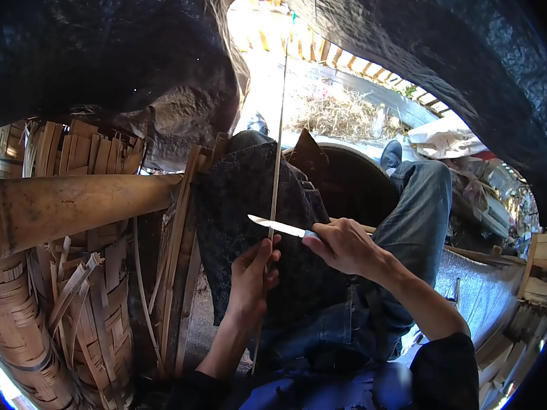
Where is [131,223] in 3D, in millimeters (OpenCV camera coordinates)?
(-379, 55, 470)

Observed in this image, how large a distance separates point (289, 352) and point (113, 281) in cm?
40.8

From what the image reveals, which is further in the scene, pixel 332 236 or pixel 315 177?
pixel 315 177

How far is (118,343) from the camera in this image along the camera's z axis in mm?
365

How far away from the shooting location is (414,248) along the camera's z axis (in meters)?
0.34

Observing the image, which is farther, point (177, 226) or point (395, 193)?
point (395, 193)

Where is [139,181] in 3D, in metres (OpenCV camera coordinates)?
(-0.232, -0.039, 0.311)

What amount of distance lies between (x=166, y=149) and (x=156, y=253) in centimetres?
39.3

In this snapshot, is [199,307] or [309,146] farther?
[309,146]

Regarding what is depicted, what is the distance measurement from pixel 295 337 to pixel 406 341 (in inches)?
18.25

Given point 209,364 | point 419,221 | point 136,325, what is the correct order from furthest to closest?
point 136,325 → point 419,221 → point 209,364

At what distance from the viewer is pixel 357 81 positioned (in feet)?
2.87

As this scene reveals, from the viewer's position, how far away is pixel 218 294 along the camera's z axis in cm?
36.9

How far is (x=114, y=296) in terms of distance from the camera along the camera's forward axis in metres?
0.36

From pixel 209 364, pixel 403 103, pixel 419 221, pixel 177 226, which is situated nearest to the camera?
pixel 209 364

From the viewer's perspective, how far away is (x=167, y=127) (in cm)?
60.6

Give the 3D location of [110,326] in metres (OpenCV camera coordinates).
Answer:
(-0.387, 0.305, 0.328)

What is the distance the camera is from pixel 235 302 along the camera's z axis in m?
0.27

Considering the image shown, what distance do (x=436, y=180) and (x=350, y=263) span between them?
0.30 m

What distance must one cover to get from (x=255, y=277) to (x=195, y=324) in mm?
391

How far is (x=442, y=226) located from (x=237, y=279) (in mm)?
422

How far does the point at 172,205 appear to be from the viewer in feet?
1.42

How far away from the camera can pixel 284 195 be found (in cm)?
37.0
